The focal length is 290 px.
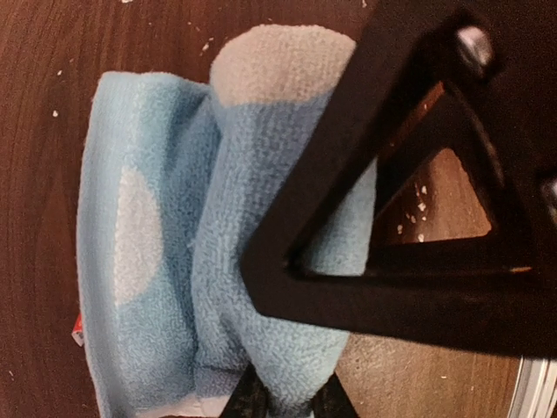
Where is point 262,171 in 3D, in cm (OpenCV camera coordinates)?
(-0.6, -1.1, 6.9)

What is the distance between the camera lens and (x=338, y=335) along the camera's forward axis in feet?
0.235

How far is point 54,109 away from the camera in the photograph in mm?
98

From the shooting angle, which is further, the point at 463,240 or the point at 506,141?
the point at 463,240

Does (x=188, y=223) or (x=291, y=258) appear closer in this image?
(x=291, y=258)

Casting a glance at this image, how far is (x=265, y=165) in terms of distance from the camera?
68mm

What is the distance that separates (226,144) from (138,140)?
0.038 meters

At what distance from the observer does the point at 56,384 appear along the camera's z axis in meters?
0.094

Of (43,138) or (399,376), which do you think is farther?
(399,376)

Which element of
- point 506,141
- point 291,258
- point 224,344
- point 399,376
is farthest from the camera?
point 399,376

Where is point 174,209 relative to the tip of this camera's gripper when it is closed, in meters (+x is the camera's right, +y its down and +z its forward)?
(-0.039, -0.056, 0.001)

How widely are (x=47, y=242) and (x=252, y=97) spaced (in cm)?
10.7

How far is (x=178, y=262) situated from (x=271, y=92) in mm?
62

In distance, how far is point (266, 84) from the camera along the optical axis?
6.7cm

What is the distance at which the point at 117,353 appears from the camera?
82 millimetres

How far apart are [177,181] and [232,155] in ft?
0.112

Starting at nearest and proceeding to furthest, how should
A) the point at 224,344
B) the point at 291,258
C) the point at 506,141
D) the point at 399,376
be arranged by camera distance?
the point at 506,141
the point at 291,258
the point at 224,344
the point at 399,376

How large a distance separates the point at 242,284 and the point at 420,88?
0.059 m

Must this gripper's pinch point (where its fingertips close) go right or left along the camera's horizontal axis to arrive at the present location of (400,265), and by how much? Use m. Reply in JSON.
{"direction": "right", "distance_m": 0.037}

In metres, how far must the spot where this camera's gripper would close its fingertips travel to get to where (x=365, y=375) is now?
0.054

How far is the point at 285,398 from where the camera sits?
0.224 ft

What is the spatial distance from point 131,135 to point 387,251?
9.7 centimetres

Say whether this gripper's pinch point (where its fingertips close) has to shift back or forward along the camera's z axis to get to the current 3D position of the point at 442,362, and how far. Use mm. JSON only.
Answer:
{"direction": "forward", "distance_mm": 40}

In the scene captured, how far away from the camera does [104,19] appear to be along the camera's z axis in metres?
0.102

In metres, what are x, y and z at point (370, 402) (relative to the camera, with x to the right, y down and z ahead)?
(0.043, 0.094, 0.124)

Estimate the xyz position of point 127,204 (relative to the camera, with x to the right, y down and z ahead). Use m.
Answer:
(-0.052, -0.004, 0.087)

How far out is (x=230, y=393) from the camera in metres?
0.086
